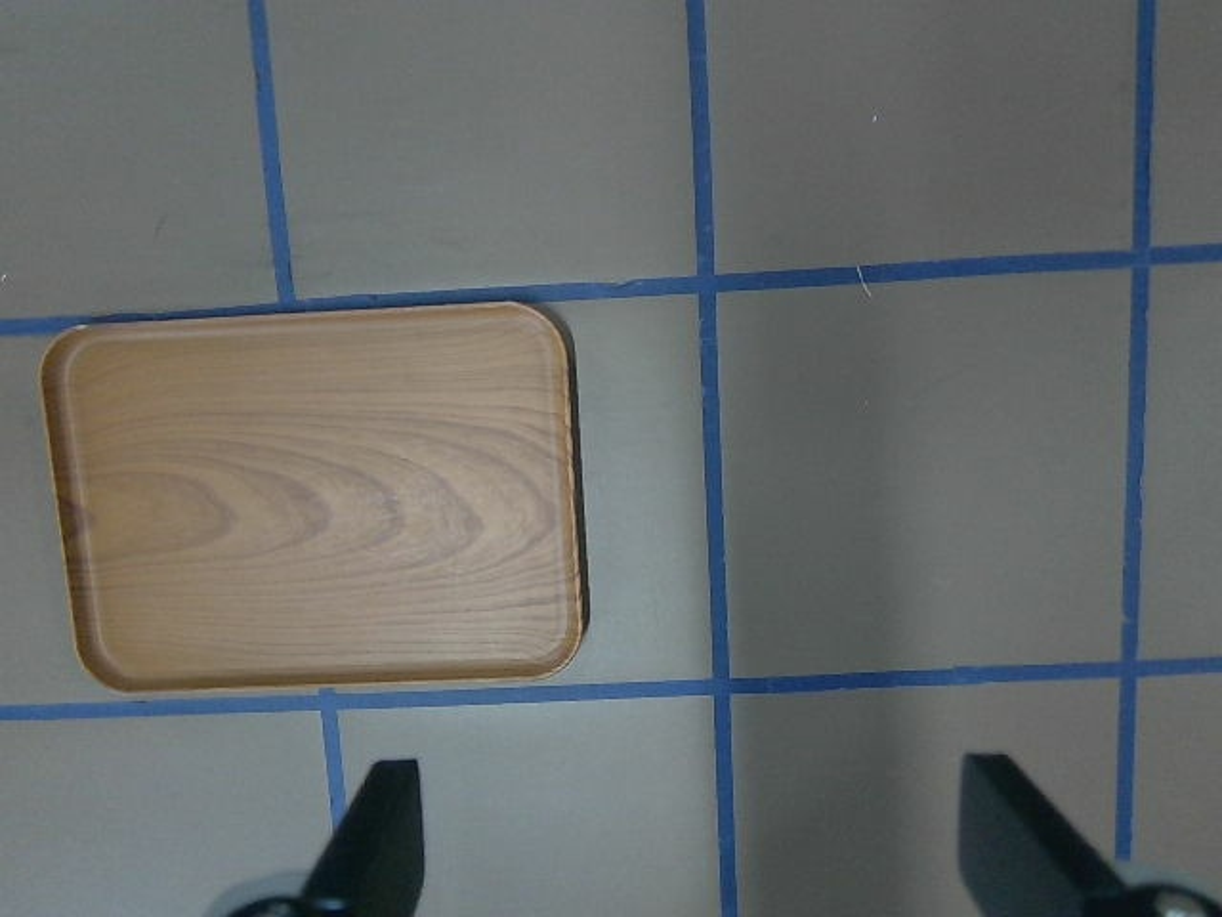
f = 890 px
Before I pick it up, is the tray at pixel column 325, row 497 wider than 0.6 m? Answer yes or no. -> No.
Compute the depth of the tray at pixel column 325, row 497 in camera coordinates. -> 53.0 cm.
